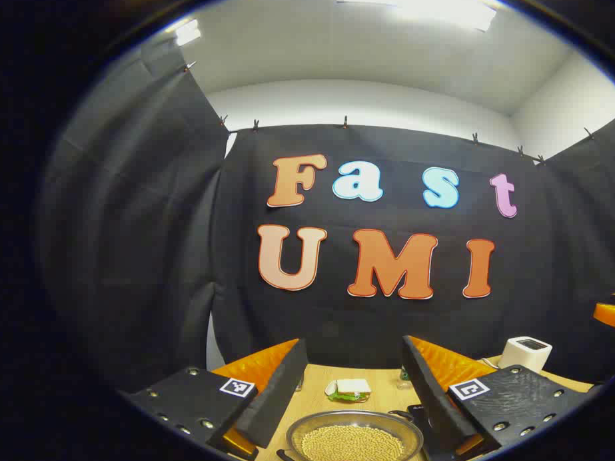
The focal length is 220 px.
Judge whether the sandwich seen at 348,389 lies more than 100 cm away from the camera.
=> no
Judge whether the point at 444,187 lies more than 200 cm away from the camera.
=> no
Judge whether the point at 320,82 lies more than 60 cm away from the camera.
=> yes
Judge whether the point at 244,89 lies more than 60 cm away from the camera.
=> yes
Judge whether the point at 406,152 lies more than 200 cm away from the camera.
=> no
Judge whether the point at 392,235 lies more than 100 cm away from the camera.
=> no
